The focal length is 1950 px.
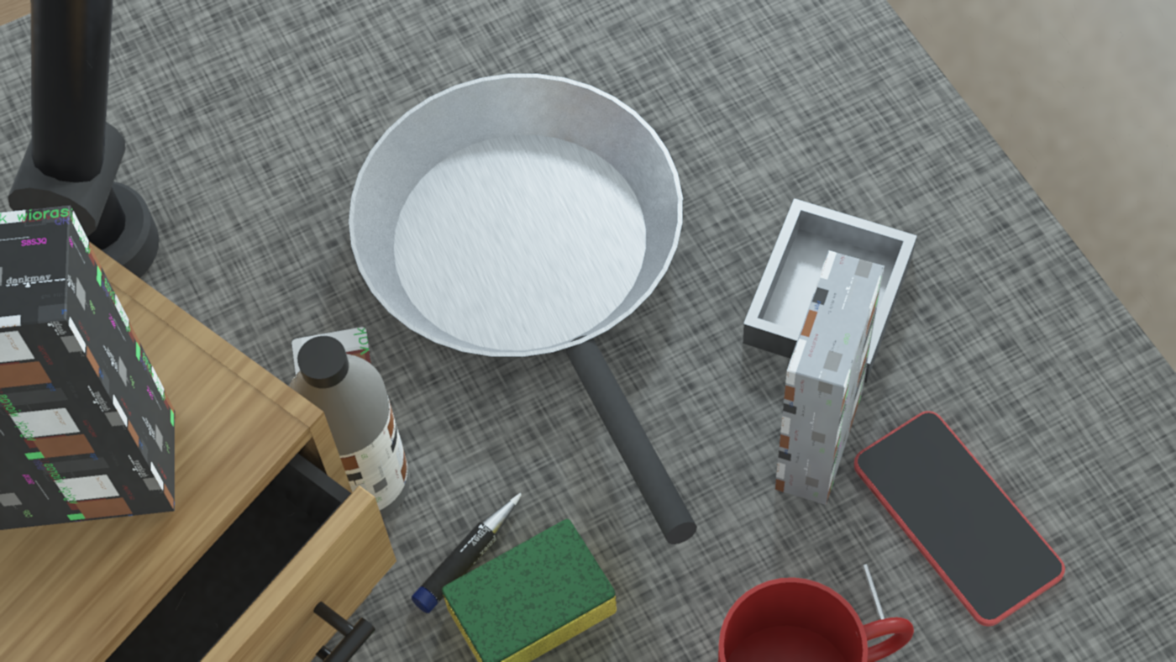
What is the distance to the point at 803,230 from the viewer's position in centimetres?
143.2

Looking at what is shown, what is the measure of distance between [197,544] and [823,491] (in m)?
0.442

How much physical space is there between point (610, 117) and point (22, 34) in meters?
0.485

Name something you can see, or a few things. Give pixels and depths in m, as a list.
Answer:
- box (826, 375): 1.180 m
- bottle (355, 418): 1.221 m

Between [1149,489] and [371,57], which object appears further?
[371,57]

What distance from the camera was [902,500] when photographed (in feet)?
4.331

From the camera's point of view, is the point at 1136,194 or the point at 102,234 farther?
the point at 1136,194

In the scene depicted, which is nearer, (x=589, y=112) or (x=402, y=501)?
(x=402, y=501)

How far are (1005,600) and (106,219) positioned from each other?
0.676 meters

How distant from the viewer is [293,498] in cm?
119.6

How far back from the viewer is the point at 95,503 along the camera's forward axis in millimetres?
1067

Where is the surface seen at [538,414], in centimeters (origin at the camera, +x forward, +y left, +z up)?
(137.2, 3.5, -5.9)

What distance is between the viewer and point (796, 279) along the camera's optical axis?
1.413 meters

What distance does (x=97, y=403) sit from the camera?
968 mm

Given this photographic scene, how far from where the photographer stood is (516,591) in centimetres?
127.1

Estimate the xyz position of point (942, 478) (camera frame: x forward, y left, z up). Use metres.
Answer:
(1.327, -0.241, -0.100)

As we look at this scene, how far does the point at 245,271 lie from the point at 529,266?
210mm

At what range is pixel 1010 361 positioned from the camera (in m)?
1.377
